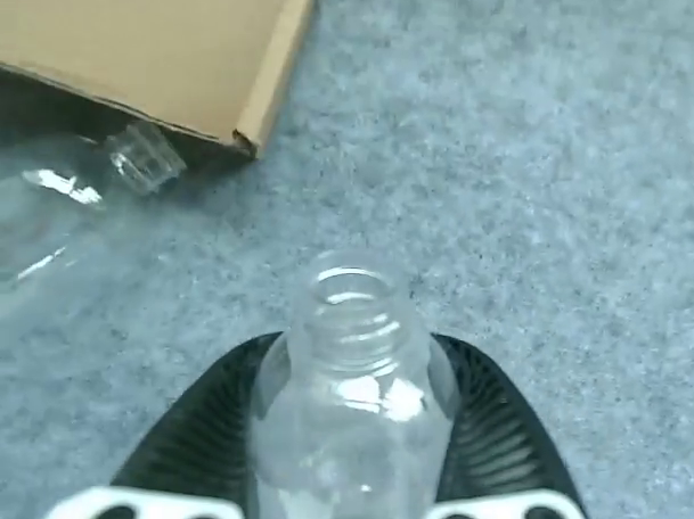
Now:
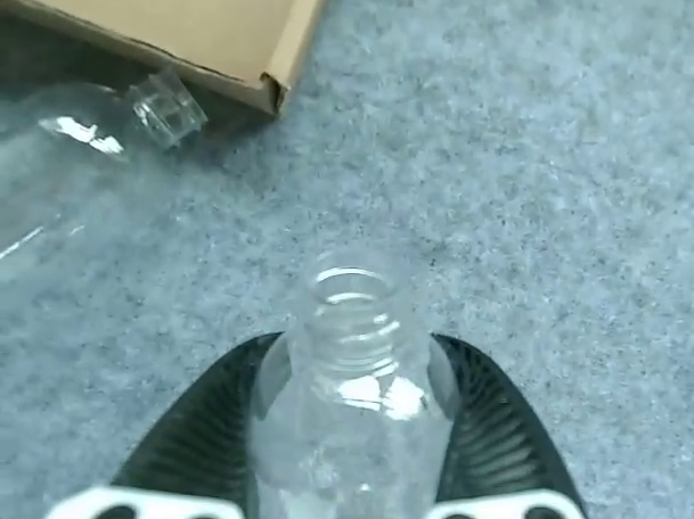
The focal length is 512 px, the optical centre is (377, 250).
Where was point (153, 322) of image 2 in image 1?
[136, 356]
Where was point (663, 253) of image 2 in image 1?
[639, 284]
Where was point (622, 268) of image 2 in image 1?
[597, 299]
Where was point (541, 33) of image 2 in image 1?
[517, 71]
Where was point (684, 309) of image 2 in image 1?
[659, 338]
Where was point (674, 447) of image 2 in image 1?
[647, 471]
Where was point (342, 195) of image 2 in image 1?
[320, 231]
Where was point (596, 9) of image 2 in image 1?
[572, 47]
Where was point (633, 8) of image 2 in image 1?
[609, 43]
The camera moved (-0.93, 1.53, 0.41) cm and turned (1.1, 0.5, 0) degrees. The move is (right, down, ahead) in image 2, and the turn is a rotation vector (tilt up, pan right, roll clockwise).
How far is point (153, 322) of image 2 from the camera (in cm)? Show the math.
Same point in image 1: (136, 356)
Lens distortion: small
Without the rotation = (136, 356) rotated by (-1.1, -0.5, 0) degrees = (129, 367)
Disparity in y = 367 − 322 = 45 px
Pixels from centre = 367 − 250 = 117 px
Depth = (focal length × move down − pixels from centre × move ahead) / disparity = (512 × 1.53 − 117 × 0.41) / 45 = (783.36 − 47.97) / 45 = 735.39 / 45 = 16.3 cm
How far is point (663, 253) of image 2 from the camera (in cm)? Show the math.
Same point in image 1: (639, 284)
Lens distortion: small
Without the rotation = (639, 284) rotated by (-1.1, -0.5, 0) degrees = (634, 294)
Disparity in y = 294 − 253 = 41 px
Pixels from centre = 294 − 250 = 44 px
Depth = (focal length × move down − pixels from centre × move ahead) / disparity = (512 × 1.53 − 44 × 0.41) / 41 = (783.36 − 18.04) / 41 = 765.32 / 41 = 18.7 cm
